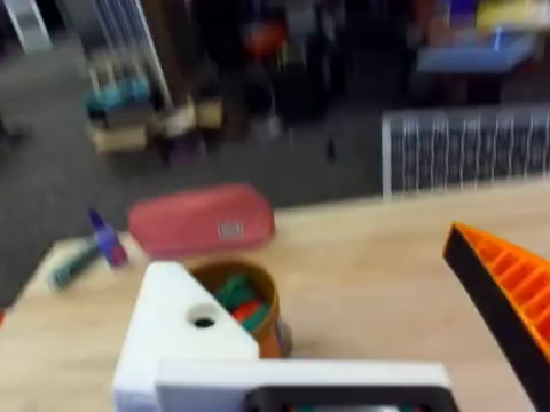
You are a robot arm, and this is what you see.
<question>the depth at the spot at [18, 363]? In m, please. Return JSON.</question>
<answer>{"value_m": 0.56}</answer>
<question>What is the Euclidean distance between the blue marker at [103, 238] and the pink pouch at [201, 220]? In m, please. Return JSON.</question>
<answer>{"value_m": 0.17}</answer>
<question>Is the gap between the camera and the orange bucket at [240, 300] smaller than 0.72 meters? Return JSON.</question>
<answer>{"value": true}</answer>
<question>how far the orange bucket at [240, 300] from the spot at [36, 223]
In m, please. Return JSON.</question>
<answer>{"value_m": 2.62}</answer>
